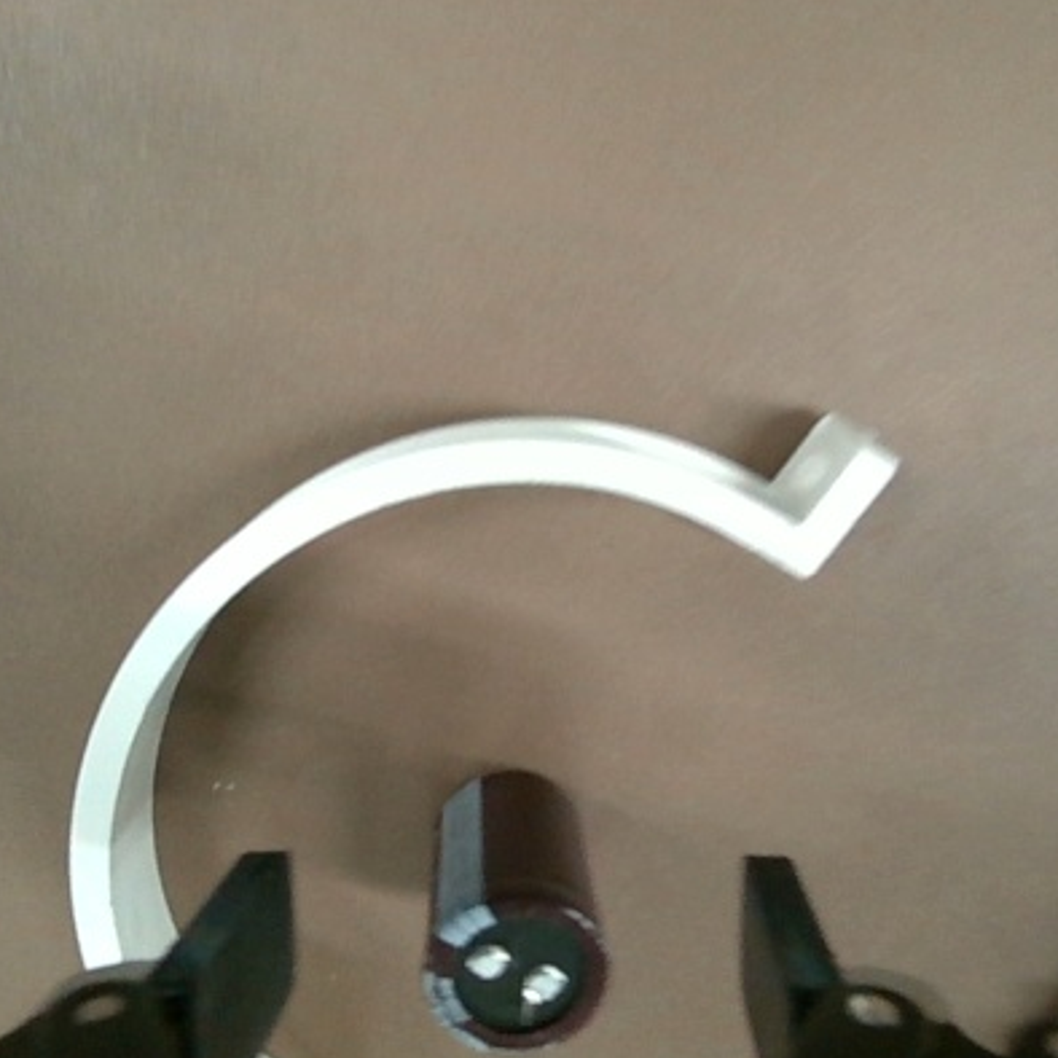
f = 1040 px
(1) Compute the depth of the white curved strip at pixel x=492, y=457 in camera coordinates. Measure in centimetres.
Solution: Its depth is about 17.1 centimetres.
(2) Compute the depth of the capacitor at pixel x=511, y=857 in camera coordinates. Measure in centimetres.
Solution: Its depth is about 17.5 centimetres.
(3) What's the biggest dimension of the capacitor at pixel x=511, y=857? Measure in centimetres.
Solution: Approximately 5.1 centimetres.
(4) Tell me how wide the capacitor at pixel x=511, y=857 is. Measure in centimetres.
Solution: Close to 2.6 centimetres.
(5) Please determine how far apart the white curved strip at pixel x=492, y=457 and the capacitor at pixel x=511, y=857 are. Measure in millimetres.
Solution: roughly 67 millimetres
